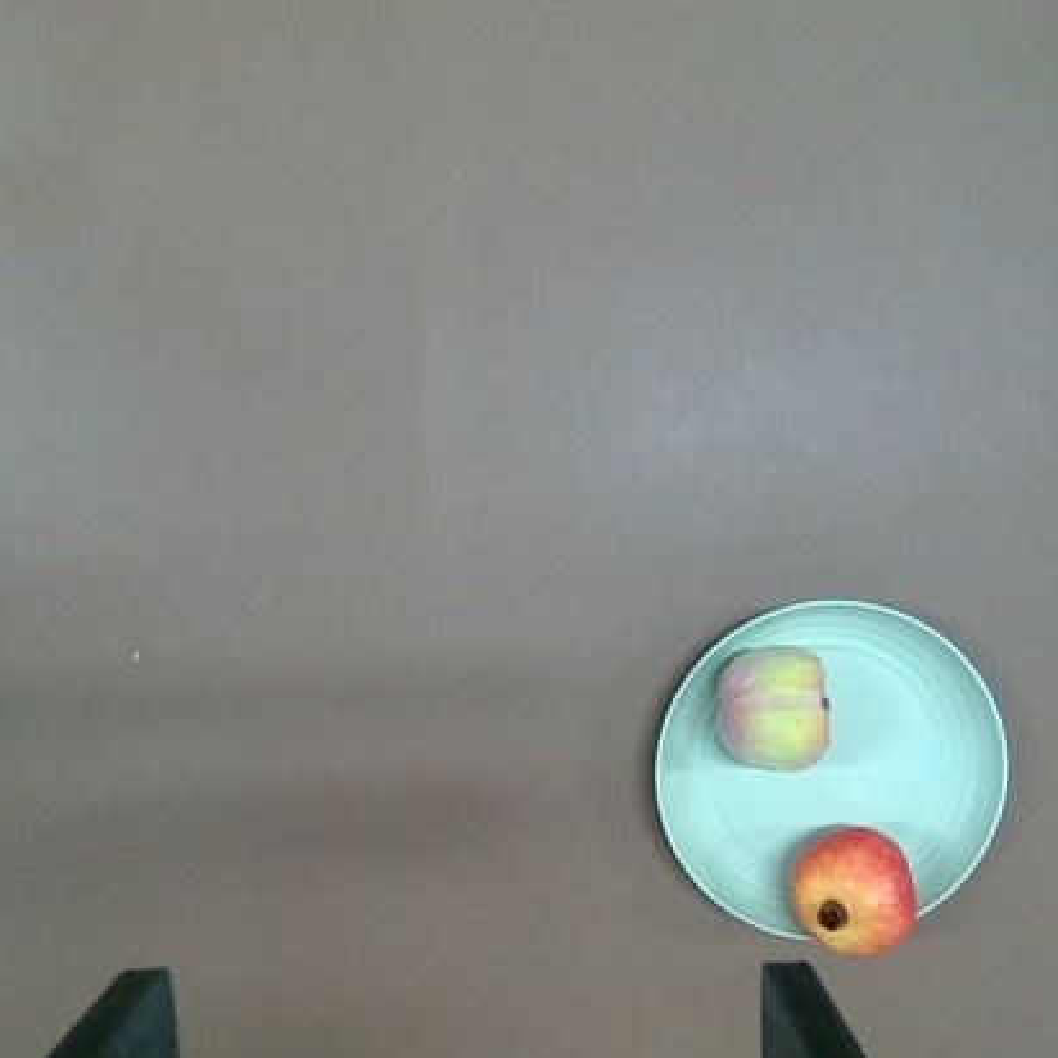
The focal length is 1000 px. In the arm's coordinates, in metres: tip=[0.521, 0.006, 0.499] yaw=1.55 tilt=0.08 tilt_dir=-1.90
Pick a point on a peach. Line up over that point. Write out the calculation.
Peach: at (771, 710)
Where the gripper would land: (568, 640)
Offset right in the image ≈ 0.121 m
Offset up in the image ≈ -0.033 m
Image right, in the arm's axes = (cos(yaw), sin(yaw)) = (cos(1.55), sin(1.55)) = (0.021, 1.000)
Image up, in the arm's axes = (-sin(yaw), cos(yaw)) = (-1.000, 0.021)
Move = offset right × image right + offset up × image up = 0.121 × (0.021, 1.000) + (-0.033) × (-1.000, 0.021) = (0.036, 0.120) m
New position = tip + move = (0.521, 0.006) + (0.036, 0.120) = (0.557, 0.126) m
Length of the move = √(0.036² + 0.120²) = 0.125 m
Lined up before moving (within 0.02 m)? 0.125 ≥ 0.02, so no
